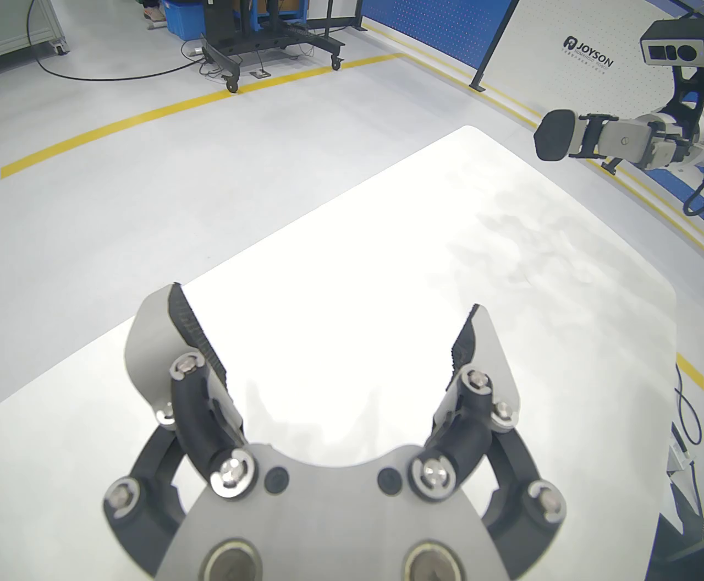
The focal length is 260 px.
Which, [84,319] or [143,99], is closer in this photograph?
[84,319]

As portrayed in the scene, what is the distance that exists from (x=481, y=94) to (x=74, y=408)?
3.456 metres

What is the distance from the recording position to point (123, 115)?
135.8 cm

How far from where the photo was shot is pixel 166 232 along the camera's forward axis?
104.0cm

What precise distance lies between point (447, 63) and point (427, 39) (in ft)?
1.061

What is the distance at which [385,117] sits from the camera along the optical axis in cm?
181.7

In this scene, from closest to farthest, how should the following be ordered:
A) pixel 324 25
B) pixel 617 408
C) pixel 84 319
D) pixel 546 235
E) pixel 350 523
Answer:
pixel 350 523 < pixel 617 408 < pixel 546 235 < pixel 84 319 < pixel 324 25

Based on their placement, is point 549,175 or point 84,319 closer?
point 84,319

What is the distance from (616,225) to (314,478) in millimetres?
2601

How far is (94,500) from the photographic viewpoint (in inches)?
6.82

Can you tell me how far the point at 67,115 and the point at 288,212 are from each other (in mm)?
1396

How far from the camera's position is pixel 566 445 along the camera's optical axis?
283mm

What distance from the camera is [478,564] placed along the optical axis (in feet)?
0.144

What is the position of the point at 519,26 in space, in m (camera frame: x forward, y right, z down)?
(1.966, 1.534, -2.250)

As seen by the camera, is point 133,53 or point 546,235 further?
point 133,53

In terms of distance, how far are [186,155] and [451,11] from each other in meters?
2.817

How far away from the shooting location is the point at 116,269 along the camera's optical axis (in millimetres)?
925

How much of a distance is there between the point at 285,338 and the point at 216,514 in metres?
0.226

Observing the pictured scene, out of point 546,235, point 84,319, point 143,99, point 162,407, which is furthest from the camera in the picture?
point 143,99

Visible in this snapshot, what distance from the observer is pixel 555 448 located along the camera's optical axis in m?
0.278

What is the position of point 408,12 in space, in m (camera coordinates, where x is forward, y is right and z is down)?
(2.465, 0.731, -2.867)

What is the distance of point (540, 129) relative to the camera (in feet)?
1.009

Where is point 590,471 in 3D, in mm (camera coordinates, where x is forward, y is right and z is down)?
(274, 293, 203)
